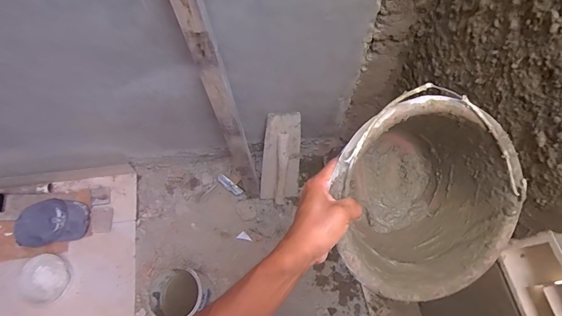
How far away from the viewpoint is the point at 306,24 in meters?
0.897

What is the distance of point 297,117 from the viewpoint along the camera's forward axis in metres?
1.218

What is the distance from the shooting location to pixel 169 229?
142.9 centimetres

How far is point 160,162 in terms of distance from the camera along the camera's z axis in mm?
1494

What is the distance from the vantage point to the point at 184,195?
58.50 inches

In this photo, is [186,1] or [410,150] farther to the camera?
[186,1]

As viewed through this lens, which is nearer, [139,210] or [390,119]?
[390,119]

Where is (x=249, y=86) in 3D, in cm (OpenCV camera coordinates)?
(-9.8, -22.0, 112.9)

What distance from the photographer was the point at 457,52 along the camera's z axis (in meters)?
0.772

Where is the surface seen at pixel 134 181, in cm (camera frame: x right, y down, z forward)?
(-59.3, 9.6, 148.0)

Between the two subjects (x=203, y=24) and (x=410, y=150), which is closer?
(x=410, y=150)

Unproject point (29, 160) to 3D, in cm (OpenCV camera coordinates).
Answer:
(-93.2, 1.1, 135.7)

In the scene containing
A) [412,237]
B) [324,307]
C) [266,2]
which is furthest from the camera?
[324,307]

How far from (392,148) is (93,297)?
1257 mm

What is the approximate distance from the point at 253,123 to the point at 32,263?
94.1cm

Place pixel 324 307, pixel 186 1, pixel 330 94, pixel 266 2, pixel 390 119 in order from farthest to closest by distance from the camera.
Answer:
1. pixel 324 307
2. pixel 330 94
3. pixel 266 2
4. pixel 186 1
5. pixel 390 119

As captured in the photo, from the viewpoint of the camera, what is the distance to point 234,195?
1449mm

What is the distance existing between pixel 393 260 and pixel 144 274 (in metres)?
1.114

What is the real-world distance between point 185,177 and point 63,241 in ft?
1.609

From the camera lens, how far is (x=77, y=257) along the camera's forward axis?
135.5cm

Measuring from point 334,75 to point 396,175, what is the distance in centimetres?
53.9

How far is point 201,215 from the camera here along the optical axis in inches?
57.03

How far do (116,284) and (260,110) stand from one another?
0.821m
